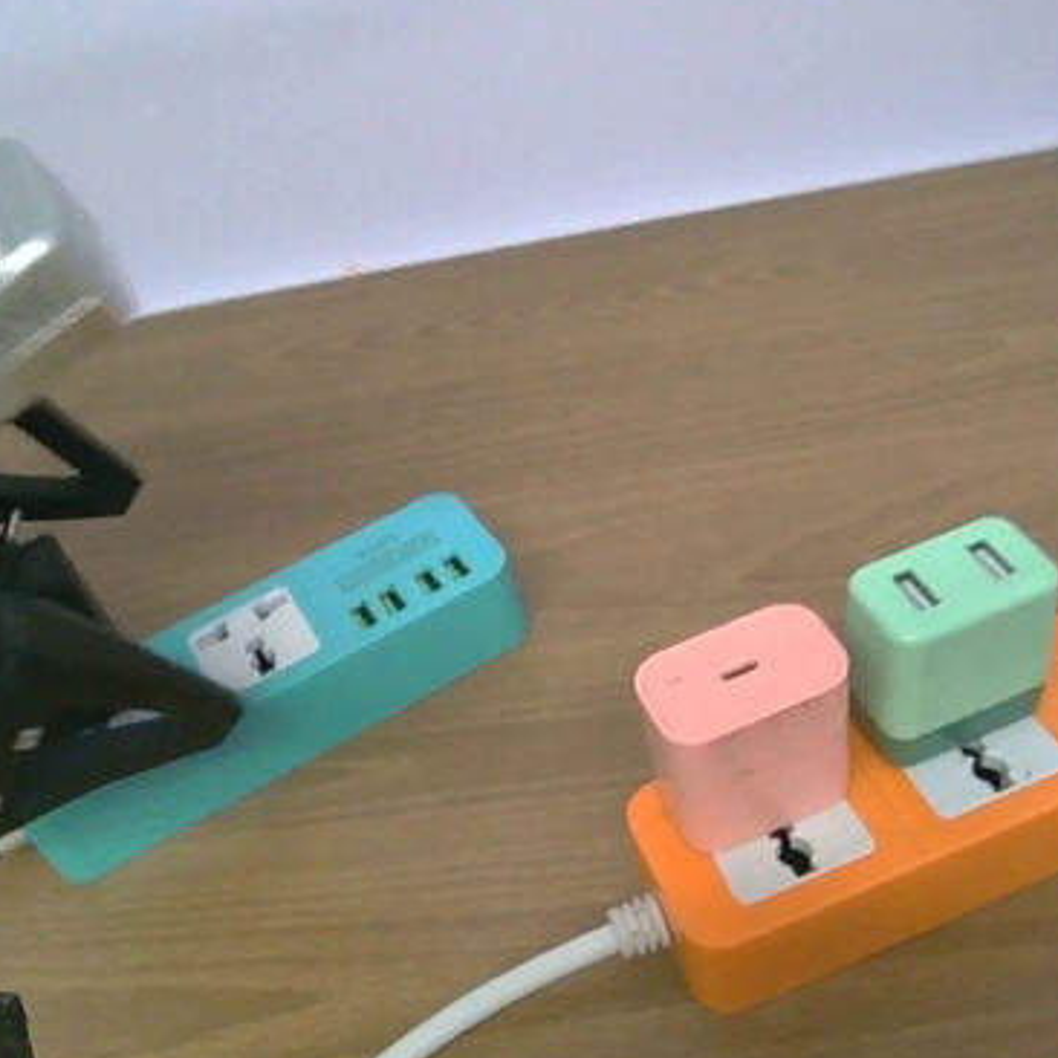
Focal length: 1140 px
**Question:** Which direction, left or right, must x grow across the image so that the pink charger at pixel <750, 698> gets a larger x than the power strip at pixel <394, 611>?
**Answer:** right

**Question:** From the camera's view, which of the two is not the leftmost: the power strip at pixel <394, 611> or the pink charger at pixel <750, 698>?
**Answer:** the pink charger

